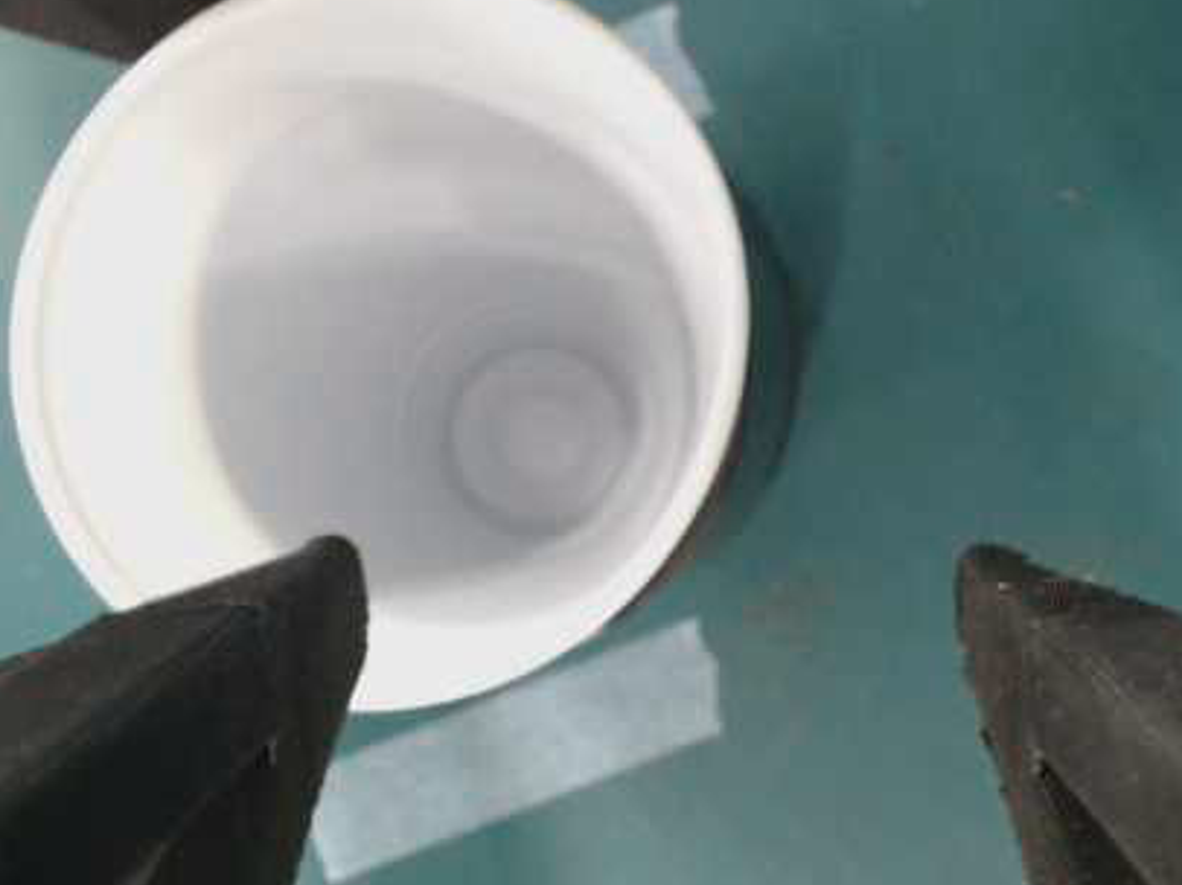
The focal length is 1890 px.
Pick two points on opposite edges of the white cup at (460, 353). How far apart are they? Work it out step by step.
True span ≈ 7.5 cm
Opposite edges: (51, 181), (719, 463)
Span in pixels = sqrt((719 - 51)^2 + (463 - 181)^2) = 725 px
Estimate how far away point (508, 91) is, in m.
0.207
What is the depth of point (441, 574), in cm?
23.1
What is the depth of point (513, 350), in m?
0.268
